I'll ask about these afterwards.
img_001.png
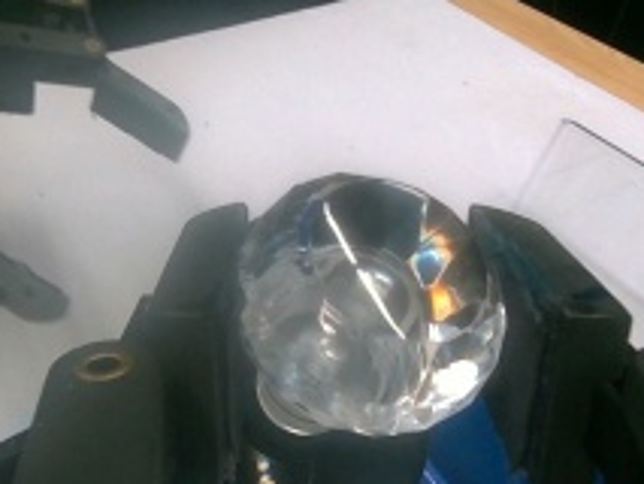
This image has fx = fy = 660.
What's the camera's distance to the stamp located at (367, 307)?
It's about 8.0 cm away.
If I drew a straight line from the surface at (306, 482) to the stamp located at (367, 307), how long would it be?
It comes to 3.2 cm.
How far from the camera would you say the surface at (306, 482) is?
The depth is 9.6 cm.
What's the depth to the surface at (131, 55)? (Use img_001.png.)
I'd estimate 48.7 cm.
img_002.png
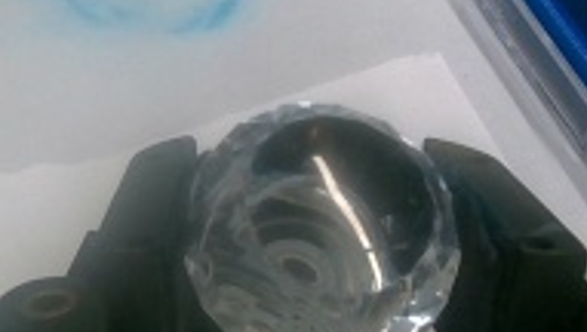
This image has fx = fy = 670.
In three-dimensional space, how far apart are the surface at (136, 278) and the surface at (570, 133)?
I get 12.7 cm.
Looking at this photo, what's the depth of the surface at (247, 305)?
8.3 cm or so.
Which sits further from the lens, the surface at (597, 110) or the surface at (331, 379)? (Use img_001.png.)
It's the surface at (597, 110).
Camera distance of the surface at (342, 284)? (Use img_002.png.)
8.4 cm, roughly.
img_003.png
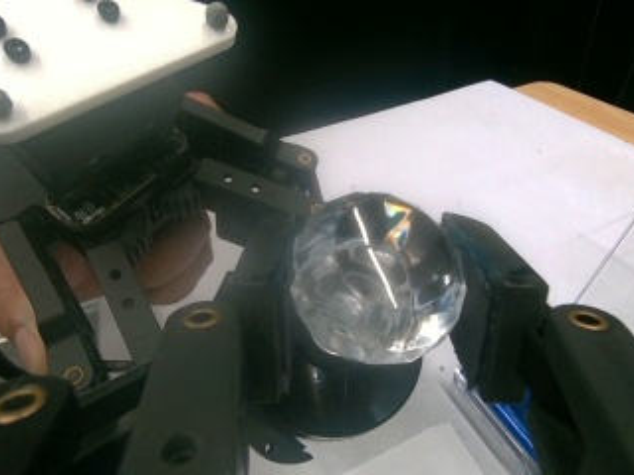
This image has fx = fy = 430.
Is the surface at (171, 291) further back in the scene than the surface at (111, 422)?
Yes.
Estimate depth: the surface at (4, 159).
Somewhere near 13.7 cm.
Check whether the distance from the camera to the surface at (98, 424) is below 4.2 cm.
No.
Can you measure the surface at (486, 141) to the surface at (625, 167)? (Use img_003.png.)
Roughly 12.5 cm.
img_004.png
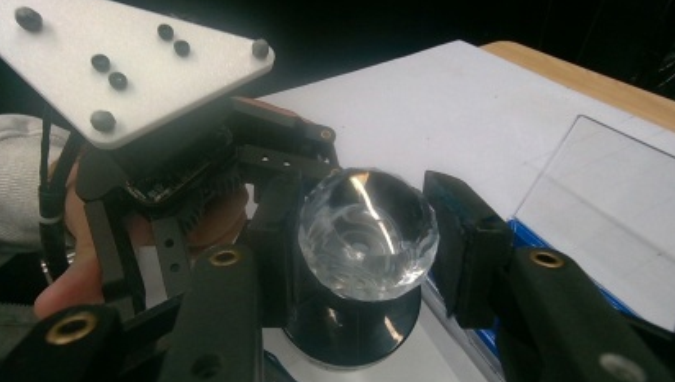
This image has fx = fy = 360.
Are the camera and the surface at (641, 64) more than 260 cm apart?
No.
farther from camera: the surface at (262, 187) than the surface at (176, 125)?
Yes.
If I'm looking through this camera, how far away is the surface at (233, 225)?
Depth: 19.0 cm.
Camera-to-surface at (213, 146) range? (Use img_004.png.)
It's 15.0 cm away.
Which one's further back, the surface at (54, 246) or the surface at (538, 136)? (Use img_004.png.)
That's the surface at (538, 136).
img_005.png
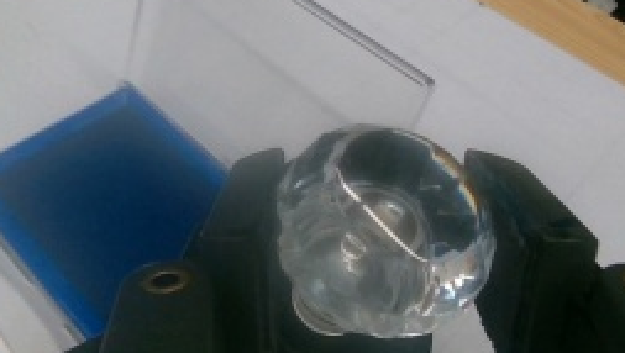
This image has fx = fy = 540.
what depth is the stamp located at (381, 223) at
I'd say 8.2 cm.
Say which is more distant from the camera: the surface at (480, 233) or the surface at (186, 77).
That would be the surface at (186, 77).
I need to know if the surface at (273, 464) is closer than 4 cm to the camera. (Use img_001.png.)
No.
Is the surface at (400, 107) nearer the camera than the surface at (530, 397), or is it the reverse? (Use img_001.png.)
Going with the surface at (530, 397).
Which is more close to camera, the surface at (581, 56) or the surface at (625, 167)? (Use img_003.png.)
Going with the surface at (625, 167).
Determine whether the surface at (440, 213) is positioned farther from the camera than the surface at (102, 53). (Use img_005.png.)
No.
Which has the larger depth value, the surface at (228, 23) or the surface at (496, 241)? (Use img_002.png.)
The surface at (228, 23) lies farther out.
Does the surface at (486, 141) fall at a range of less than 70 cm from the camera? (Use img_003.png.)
Yes.
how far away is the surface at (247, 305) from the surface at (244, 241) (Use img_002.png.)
That's roughly 0.8 cm.
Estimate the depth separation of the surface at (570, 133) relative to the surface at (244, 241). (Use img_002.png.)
Around 8.1 cm, I think.
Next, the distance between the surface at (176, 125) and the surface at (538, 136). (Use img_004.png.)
Looks like 34.8 cm.
